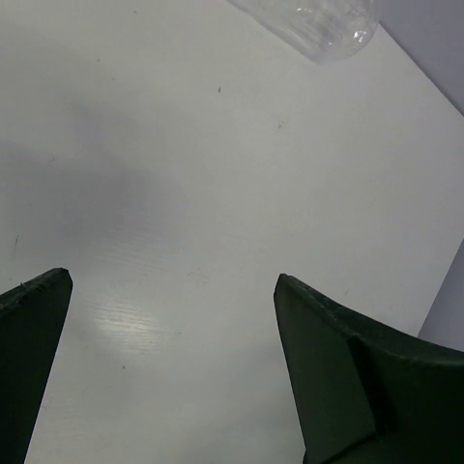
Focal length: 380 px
With respect to the gripper tips, the lateral displacement of the bottle seen at [327, 29] is 5.3 in to the right.
The approach-axis offset between the TCP and the bottle seen at [327, 29] is 11.5 in.
